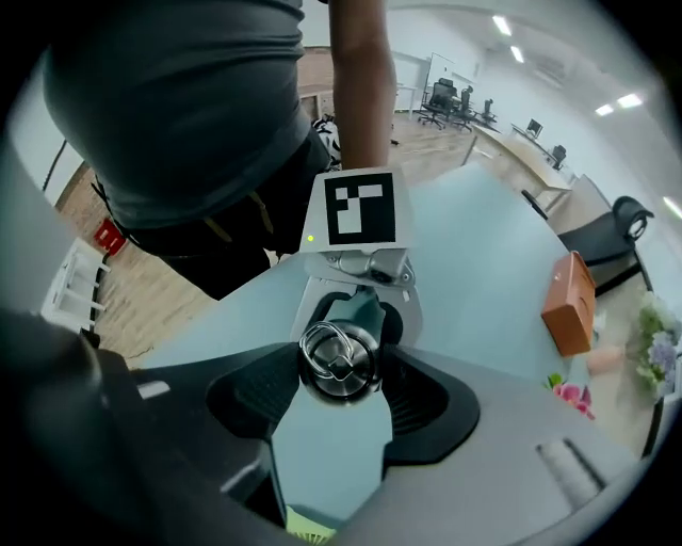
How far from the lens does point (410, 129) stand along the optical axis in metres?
2.374

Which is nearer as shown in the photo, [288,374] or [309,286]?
[288,374]

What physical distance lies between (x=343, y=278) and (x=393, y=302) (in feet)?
0.153

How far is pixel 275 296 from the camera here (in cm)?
24.8

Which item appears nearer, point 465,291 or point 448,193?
point 465,291

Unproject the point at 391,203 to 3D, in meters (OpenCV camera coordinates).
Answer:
(0.033, -0.042, 0.101)

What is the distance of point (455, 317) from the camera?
22.8 centimetres

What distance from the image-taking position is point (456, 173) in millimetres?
416

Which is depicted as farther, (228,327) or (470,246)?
(470,246)

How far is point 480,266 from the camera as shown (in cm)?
26.8

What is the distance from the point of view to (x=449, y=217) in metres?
0.326

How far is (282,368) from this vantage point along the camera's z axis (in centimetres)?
7.3

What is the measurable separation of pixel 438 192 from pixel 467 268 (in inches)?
8.74

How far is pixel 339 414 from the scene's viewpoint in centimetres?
17.3

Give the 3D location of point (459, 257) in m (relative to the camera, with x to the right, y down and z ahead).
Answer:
(0.236, -0.015, 0.278)

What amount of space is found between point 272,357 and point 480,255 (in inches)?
15.60

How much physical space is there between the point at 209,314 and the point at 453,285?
0.443 metres
